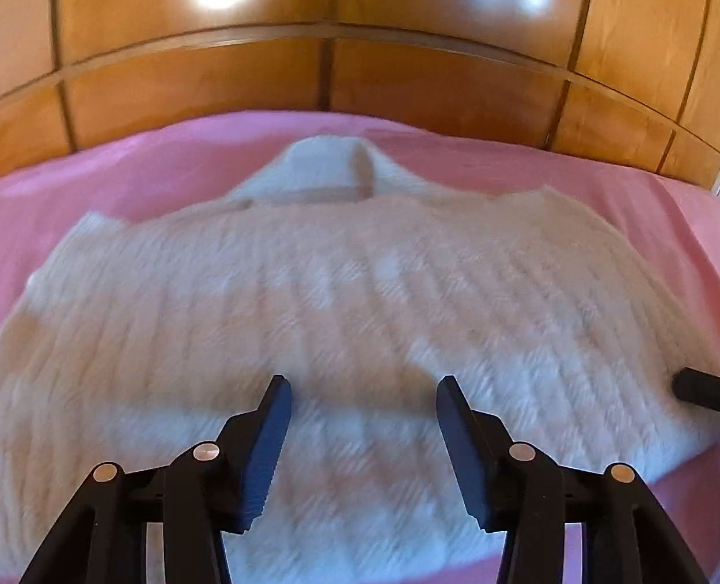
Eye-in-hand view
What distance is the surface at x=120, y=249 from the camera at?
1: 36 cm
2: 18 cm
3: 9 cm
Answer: 2
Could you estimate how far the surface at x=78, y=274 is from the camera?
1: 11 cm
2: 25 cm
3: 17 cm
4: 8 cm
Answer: 3
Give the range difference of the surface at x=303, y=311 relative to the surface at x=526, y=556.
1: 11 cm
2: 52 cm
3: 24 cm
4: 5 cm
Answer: 1
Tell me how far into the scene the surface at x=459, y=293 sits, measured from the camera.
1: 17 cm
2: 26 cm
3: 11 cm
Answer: 1
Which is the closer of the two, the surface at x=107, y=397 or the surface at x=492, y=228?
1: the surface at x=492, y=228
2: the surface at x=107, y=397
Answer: 2
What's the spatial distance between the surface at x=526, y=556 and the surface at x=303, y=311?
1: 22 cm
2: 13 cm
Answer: 2
